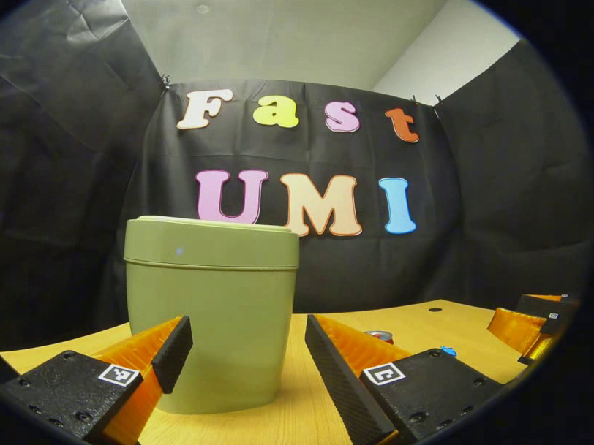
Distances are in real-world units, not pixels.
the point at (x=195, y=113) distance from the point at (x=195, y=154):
26.4 cm
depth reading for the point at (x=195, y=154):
88.2 cm
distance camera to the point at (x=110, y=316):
61.9 cm
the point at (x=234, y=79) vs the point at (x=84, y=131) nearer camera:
the point at (x=84, y=131)
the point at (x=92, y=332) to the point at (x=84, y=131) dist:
82.7 cm
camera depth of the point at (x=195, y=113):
90.8 cm
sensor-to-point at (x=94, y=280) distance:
57.6 cm
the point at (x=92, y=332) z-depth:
51.0 cm
